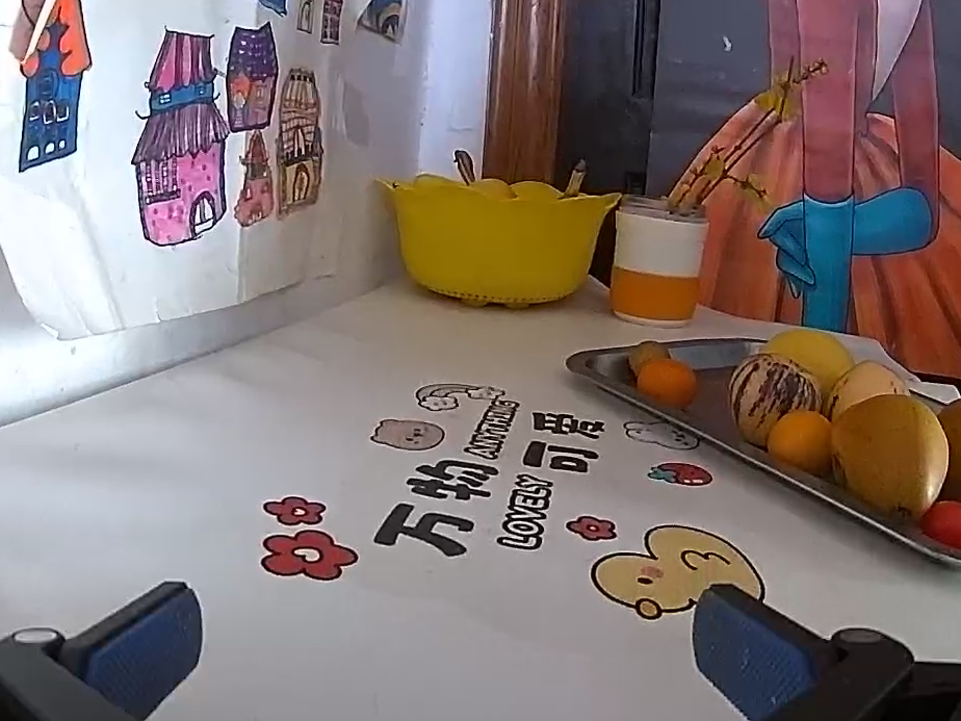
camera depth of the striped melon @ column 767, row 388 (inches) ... 14
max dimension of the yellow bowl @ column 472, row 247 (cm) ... 16
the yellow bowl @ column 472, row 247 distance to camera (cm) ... 61
